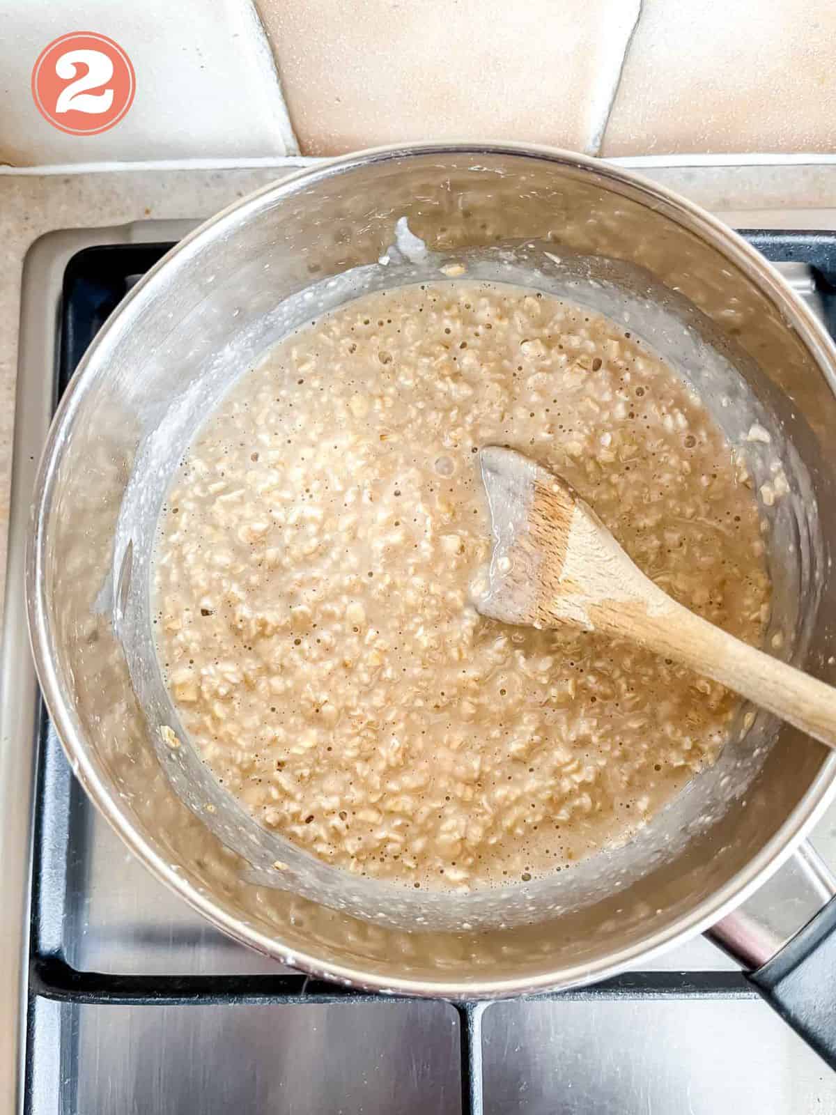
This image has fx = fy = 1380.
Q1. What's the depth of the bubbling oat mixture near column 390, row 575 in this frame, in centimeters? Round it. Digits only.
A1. 38

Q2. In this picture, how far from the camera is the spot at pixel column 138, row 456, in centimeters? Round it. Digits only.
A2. 37

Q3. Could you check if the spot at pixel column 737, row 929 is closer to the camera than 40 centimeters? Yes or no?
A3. yes

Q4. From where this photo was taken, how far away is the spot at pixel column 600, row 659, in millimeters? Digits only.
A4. 374

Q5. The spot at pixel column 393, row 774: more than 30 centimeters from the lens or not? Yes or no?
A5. yes

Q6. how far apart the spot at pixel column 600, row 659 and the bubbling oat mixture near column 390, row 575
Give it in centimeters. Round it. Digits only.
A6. 6

